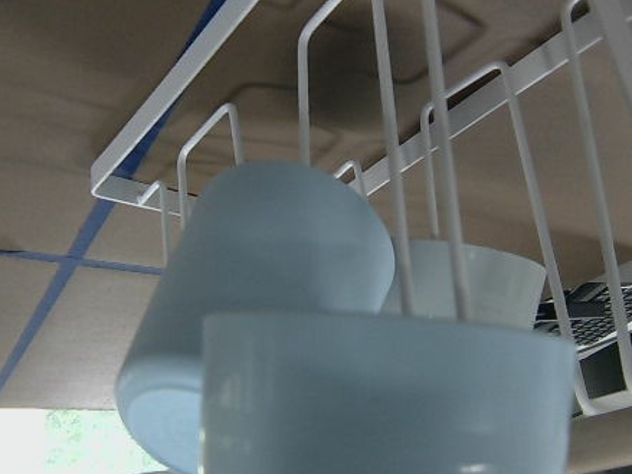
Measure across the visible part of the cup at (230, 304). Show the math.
Real size ≈ 9.5 cm
Edge pixels: (118, 407), (354, 192)
Size in the image = sqrt((354 - 118)^2 + (407 - 192)^2) = 319 px
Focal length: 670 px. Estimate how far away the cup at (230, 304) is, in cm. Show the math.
Depth = focal length * real size / size in the image = 670 * 9.5 / 319 = 20.0 cm
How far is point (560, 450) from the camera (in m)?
0.128
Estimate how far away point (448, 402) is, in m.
0.111
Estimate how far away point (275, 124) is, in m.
0.315
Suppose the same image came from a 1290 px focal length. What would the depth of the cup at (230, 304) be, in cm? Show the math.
Depth = focal length * real size / size in the image = 1290 * 9.5 / 319 = 38.4 cm
